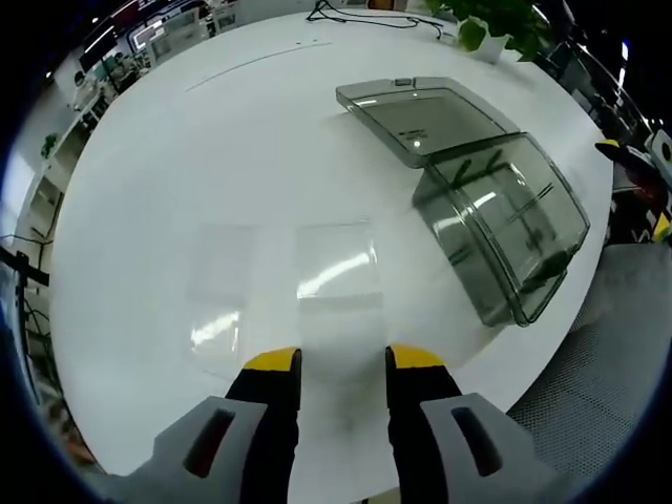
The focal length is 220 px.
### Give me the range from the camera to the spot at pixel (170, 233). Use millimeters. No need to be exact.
~146 millimeters

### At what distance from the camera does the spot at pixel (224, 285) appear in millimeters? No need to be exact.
~134 millimeters

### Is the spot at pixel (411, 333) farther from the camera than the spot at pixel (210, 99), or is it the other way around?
the spot at pixel (210, 99)

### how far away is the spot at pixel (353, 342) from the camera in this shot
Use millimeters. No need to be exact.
~124 millimeters

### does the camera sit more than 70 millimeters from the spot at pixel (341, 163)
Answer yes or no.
yes

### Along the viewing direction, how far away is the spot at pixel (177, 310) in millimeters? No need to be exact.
~126 millimeters

